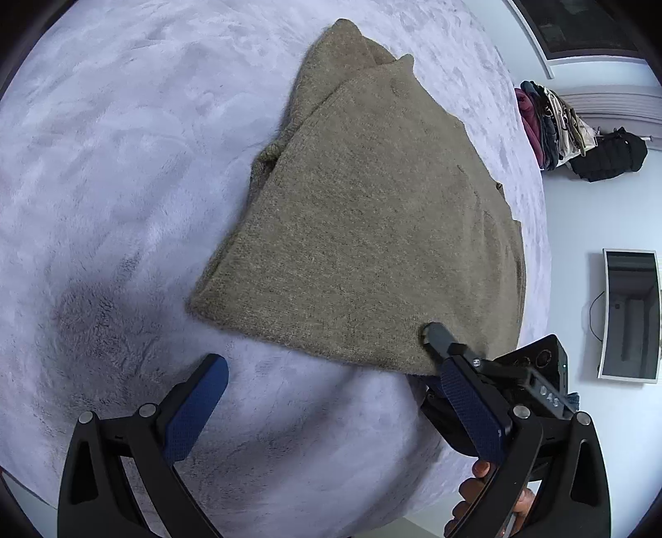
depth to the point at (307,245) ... 5 inches
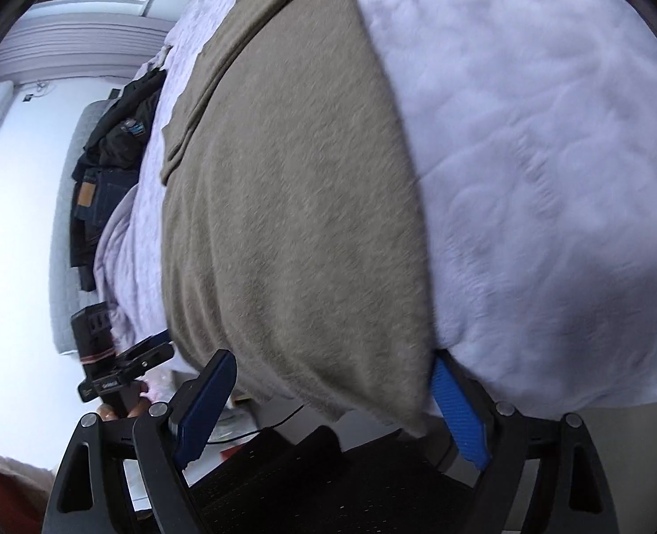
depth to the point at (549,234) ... 2 inches
